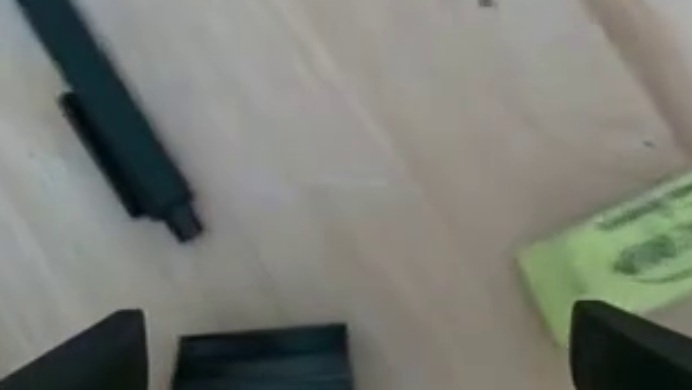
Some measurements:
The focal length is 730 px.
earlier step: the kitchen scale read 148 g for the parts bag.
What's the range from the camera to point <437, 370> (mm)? 138
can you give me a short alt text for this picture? a dark pen, a black ridged object and a yellow-green printed item seen from above between two gripper fingers.
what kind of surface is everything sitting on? a pale, wood-look surface
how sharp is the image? pretty soft and a bit blurry
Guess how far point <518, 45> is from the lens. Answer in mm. 143
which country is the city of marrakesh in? morocco
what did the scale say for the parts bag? the scale read 148 g for the parts bag.
